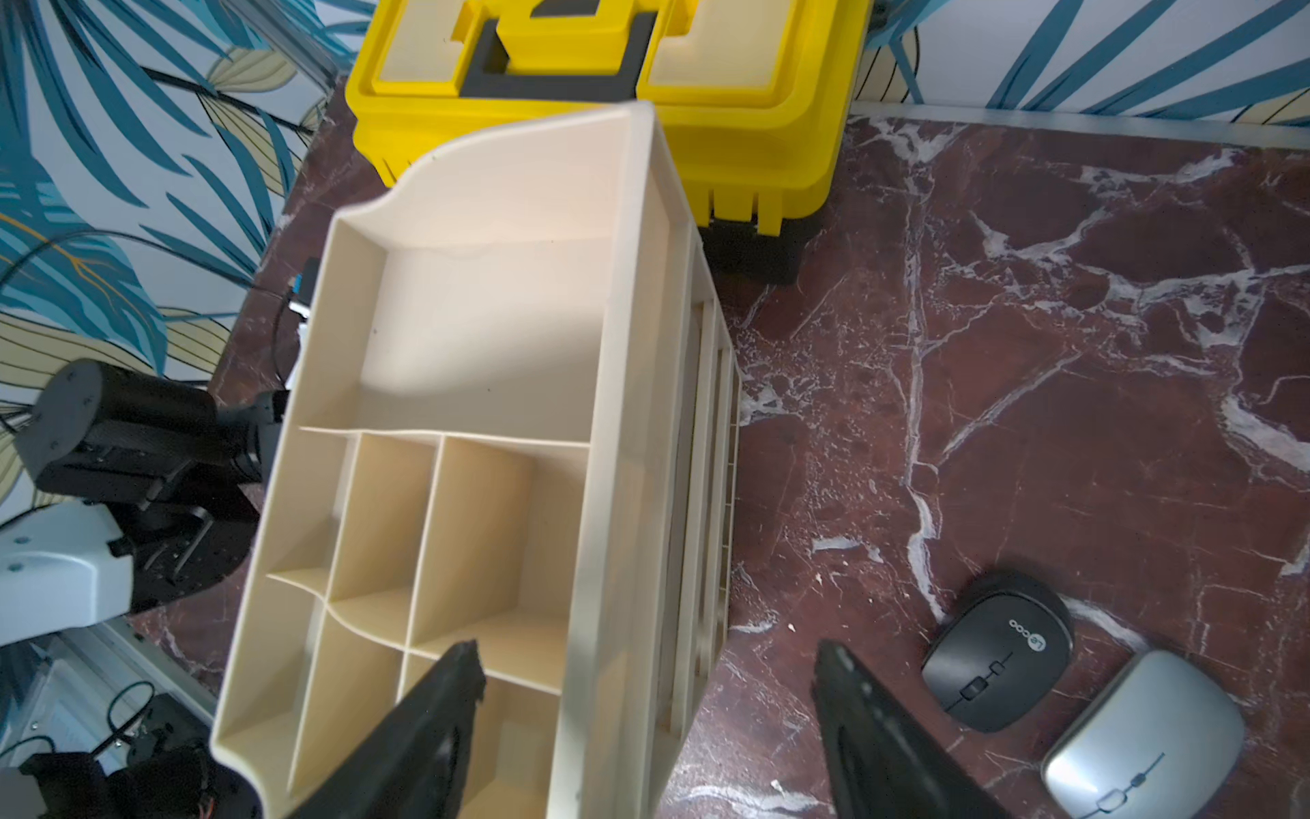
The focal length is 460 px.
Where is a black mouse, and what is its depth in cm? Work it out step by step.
Position in the image: (1003, 650)
Opposite edges: (954, 717), (1045, 586)
Apparent span = √((1045 - 954)² + (717 - 586)²) = 160 px
Physical span ≈ 9.9 cm
Depth = focal length · physical span / apparent span = 460 · 9.9 / 160 = 28.5 cm
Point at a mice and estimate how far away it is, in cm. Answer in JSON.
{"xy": [1143, 757], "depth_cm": 26.7}
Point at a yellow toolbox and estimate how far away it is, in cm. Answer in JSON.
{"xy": [744, 69], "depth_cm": 24.6}
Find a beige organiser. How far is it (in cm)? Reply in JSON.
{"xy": [525, 217], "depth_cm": 18.0}
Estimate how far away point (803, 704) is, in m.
0.337
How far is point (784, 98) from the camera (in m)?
0.239
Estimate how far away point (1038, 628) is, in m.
0.285
